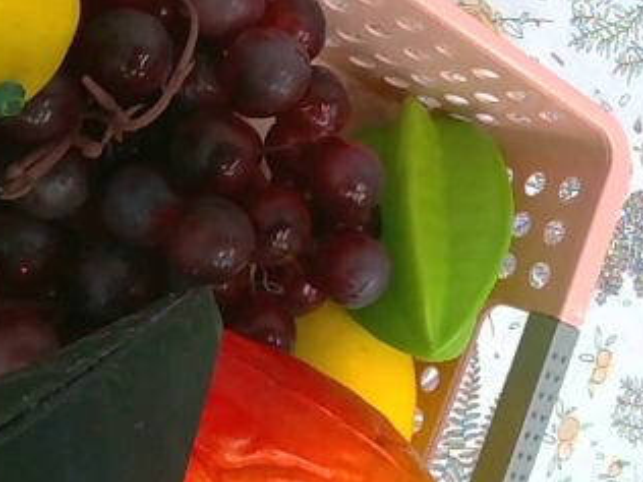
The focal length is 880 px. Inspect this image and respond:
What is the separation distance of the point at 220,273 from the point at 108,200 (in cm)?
3.2

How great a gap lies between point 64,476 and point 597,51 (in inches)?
12.70

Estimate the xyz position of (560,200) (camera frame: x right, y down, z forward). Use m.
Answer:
(0.077, -0.013, 0.274)

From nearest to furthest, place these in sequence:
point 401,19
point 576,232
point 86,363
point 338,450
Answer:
point 86,363
point 338,450
point 401,19
point 576,232

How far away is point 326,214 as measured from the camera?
238 mm

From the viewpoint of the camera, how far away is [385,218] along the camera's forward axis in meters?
0.252

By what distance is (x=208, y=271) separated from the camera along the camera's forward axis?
209 millimetres

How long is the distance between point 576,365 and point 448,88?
0.170m

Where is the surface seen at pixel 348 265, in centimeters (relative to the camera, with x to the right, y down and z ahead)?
(0.8, 0.6, 23.3)

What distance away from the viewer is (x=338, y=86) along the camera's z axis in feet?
0.761

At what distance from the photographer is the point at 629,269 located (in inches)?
15.62

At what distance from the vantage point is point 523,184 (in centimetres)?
28.8

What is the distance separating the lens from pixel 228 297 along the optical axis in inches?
8.97

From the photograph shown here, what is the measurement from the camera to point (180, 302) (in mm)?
142

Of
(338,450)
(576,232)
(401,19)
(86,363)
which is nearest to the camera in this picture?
(86,363)

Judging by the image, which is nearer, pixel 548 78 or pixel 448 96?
pixel 548 78

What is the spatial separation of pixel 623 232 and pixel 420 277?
189 mm

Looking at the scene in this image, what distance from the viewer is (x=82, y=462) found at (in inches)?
4.24

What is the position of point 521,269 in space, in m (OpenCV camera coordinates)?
(0.065, 0.009, 0.279)

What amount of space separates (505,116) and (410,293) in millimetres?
77

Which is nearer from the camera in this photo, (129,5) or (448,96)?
(129,5)

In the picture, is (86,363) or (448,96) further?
(448,96)
